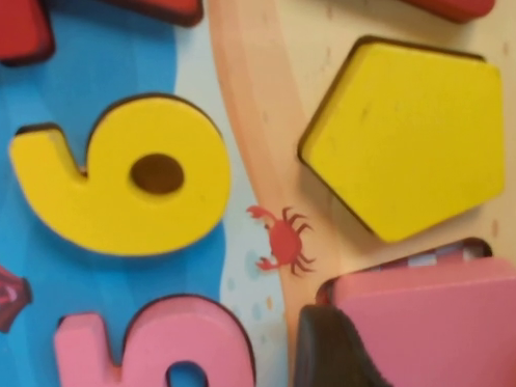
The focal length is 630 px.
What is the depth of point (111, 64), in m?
0.12
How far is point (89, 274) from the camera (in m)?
0.12
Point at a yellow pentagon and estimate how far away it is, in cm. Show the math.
Position in the image: (404, 148)
Opposite edges: (328, 91), (502, 188)
Size in pixels = √((502 − 328)² + (188 − 91)²) = 199 px
Physical size ≈ 3.5 cm
Depth = focal length × physical size ÷ size in pixels = 630 × 3.5 ÷ 199 = 11.1 cm
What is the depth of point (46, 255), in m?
0.12
